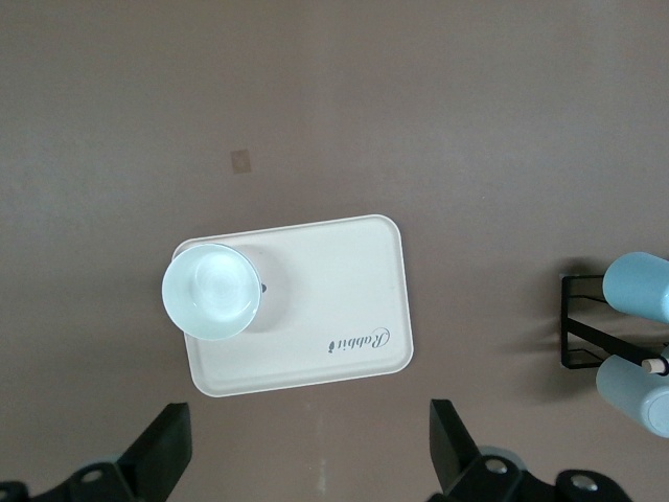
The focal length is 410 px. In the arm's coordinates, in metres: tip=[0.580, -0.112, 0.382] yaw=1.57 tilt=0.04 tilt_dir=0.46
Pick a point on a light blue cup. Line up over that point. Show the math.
Light blue cup: pixel (638, 277)
Where the gripper would land: (325, 267)
Gap right in the picture: about 0.341 m
Gap up in the picture: about 0.000 m
Picture right, in the arm's axes = (cos(yaw), sin(yaw)) = (cos(1.57), sin(1.57)) = (0.001, 1.000)
Picture up, in the arm's axes = (-sin(yaw), cos(yaw)) = (-1.000, 0.001)
Move = gap right * picture right + gap up * picture up = 0.341 * (0.001, 1.000) + 0.000 * (-1.000, 0.001) = (0.000, 0.341) m
Target = tip + move = (0.580, -0.112) + (0.000, 0.341) = (0.580, 0.229) m
Distance to move = sqrt(0.000^2 + 0.341^2) = 0.341 m
Lined up already (within 0.02 m)? 0.341 >= 0.02, so no
